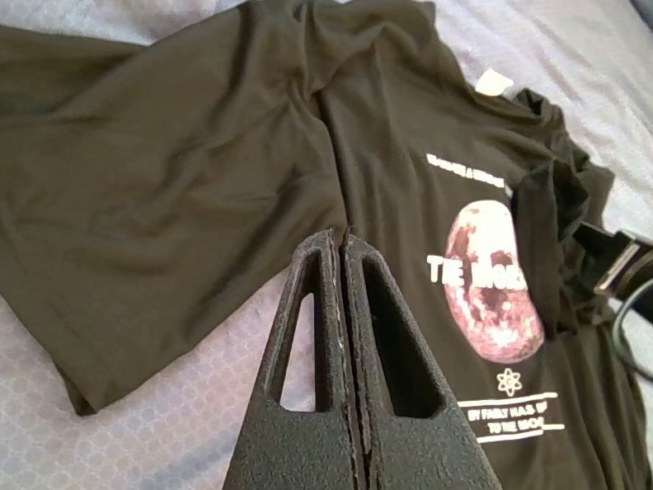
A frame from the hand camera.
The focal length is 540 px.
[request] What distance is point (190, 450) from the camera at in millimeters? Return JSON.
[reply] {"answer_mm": 253}
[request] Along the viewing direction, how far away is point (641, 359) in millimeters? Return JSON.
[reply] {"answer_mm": 626}
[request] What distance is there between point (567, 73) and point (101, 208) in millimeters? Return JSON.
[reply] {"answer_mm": 604}
